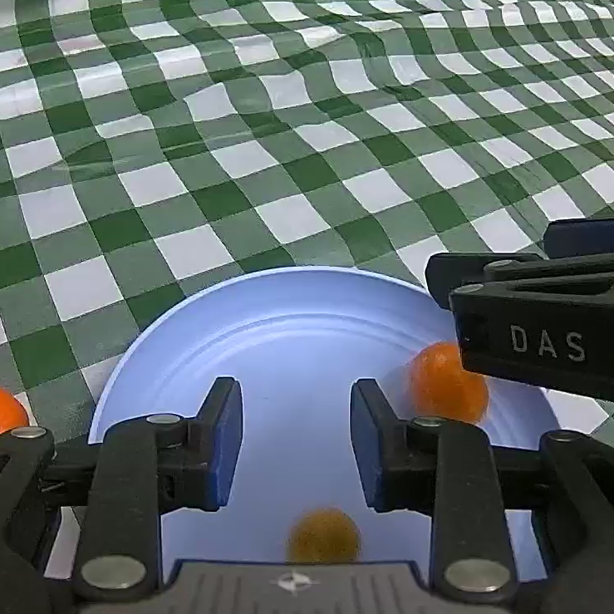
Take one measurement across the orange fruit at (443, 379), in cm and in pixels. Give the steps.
Actual size ≈ 3.6 cm
Edge pixels: (408, 375), (488, 386)
Size in the image = √((488 - 408)² + (386 - 375)²) = 81 px
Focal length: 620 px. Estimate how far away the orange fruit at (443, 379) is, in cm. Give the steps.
Depth = focal length · actual size / size in the image = 620 · 3.6 / 81 = 27.6 cm
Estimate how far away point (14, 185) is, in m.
0.334
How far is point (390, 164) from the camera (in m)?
0.396
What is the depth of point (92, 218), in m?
0.326
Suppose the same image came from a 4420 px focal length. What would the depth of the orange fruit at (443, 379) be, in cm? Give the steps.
Depth = focal length · actual size / size in the image = 4420 · 3.6 / 81 = 196.4 cm
